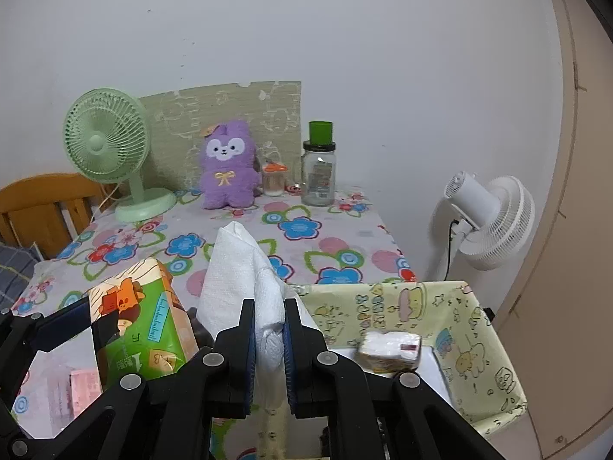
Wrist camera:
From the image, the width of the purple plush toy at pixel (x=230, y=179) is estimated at 124 millimeters.
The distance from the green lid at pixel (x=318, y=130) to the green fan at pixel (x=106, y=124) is 444 millimeters.
